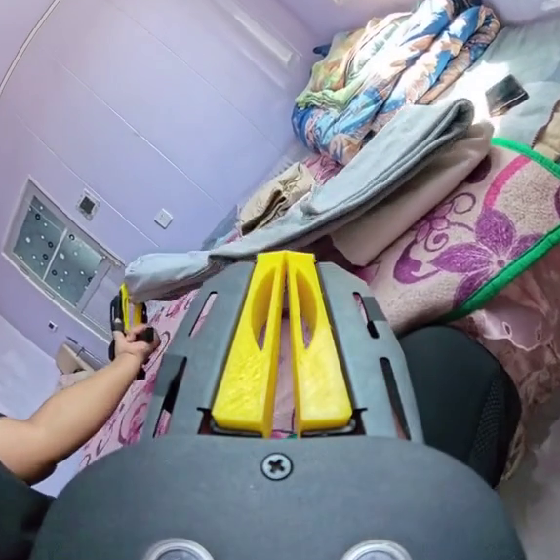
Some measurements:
Input: If you measured straight from the surface at 108,94 to the surface at 138,101 with a ruler, what would you get in feet? Tell me briefly.
Output: approx 0.8 ft
Input: How far away from the viewer does the surface at 138,101 sit in feet? Tell me briefly.
Output: 4.5 ft, roughly.
Input: In terms of distance to the camera, which is greater: the surface at 108,94 or the surface at 367,47? Answer in a sentence.
Output: That would be the surface at 108,94.
Input: What's the depth of the surface at 47,246 in this frame in feet? Answer in a sentence.
Output: It's about 5.7 ft away.
Input: Please tell me the depth of the surface at 121,153 as seen from the camera. Answer in feet. Answer in a sentence.
Output: It's roughly 4.9 ft from the lens.
Input: the depth at the surface at 353,409 in feet? Tell me briefly.
Output: 0.2 ft or so.
Input: Measure the surface at 353,409 to the surface at 367,47, straight line. Answer in feet. Tell me briefly.
Output: Estimated: 3.7 ft.
